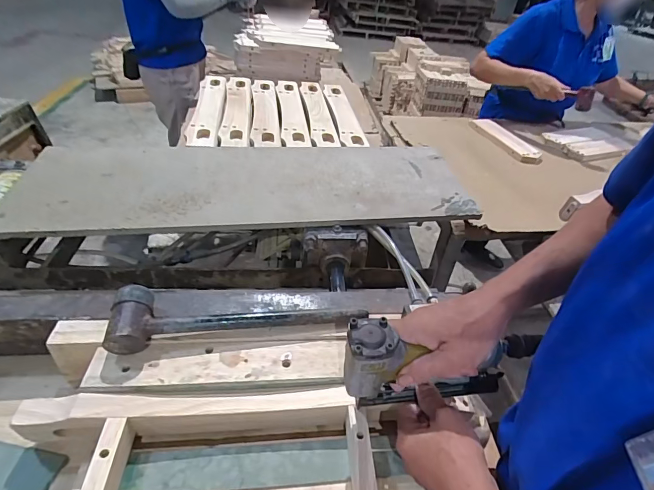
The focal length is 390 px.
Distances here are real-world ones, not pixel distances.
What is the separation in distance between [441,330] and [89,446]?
441 millimetres

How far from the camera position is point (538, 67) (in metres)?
1.302

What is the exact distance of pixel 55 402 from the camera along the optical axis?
479 mm

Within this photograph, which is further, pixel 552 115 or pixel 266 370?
pixel 552 115

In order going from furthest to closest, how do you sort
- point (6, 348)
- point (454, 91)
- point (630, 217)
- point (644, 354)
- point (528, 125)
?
point (454, 91) > point (528, 125) > point (6, 348) > point (630, 217) > point (644, 354)

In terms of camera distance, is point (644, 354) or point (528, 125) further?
point (528, 125)

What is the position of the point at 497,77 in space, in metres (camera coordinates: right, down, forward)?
(0.610, -0.599, 1.340)

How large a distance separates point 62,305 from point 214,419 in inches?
10.54

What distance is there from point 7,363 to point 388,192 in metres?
0.648

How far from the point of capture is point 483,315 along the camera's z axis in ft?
1.244

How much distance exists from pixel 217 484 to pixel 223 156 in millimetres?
612

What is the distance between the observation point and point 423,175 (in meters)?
0.832

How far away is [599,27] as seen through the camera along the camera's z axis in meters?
1.287

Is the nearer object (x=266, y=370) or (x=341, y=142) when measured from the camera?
(x=266, y=370)

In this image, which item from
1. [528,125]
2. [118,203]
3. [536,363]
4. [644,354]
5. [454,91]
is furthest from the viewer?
[454,91]

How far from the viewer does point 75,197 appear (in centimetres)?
70.7

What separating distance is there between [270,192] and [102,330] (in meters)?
0.349

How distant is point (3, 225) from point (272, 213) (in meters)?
0.405

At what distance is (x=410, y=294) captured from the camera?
62.0 centimetres

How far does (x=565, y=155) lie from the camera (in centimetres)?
126.7

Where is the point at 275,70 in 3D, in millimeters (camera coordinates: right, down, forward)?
(-188, -652, 1455)

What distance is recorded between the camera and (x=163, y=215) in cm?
67.9

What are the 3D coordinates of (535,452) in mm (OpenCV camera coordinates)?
(171, 169, 318)
